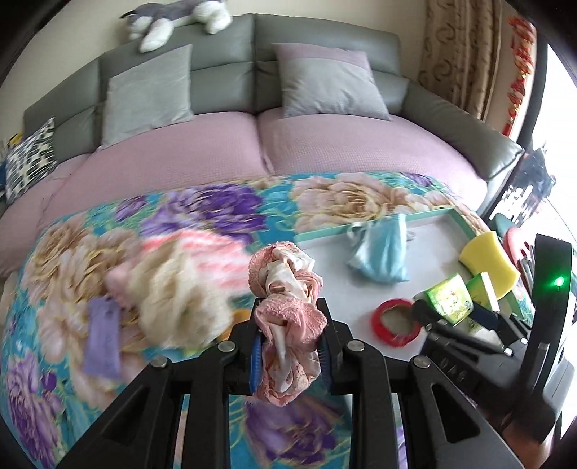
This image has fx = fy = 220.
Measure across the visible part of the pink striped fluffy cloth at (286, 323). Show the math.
Real span ≈ 3.0 cm
Edges: (258, 325), (326, 321)
Span in pixels = √((326 − 258)² + (325 − 321)²) = 68 px
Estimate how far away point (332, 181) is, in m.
0.389
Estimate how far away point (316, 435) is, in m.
0.149
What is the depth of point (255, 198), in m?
0.345
